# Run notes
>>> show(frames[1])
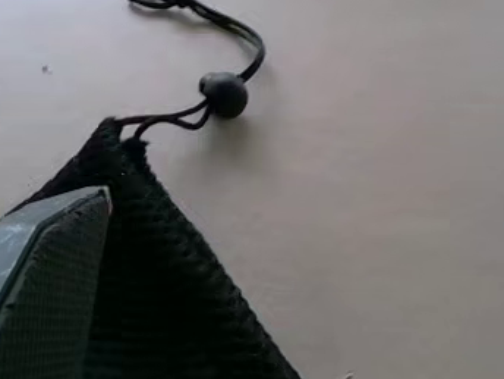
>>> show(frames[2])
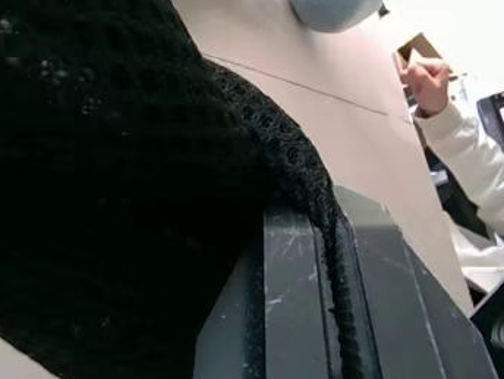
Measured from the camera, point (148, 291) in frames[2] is nine centimetres away.
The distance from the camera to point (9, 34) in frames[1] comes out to twenty centimetres.
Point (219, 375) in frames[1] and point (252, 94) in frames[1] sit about ten centimetres from each other.
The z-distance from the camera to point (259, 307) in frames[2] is seven centimetres.
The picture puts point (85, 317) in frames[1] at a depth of nine centimetres.
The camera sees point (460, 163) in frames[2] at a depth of one hundred nine centimetres.
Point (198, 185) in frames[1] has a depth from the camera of seventeen centimetres.
